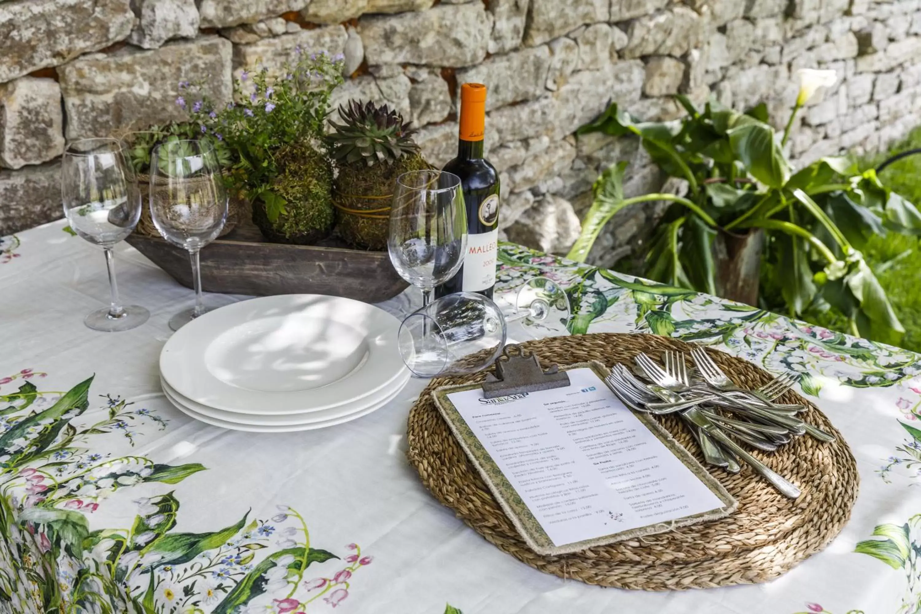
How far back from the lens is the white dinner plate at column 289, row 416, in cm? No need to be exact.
127
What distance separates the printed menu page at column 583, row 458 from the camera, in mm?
1225
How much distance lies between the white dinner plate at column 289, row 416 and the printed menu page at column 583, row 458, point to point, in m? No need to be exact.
0.29
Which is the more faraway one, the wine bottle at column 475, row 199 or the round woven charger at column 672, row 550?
wine bottle
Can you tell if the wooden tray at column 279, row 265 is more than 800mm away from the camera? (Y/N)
Y
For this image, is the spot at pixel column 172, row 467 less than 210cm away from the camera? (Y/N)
Y
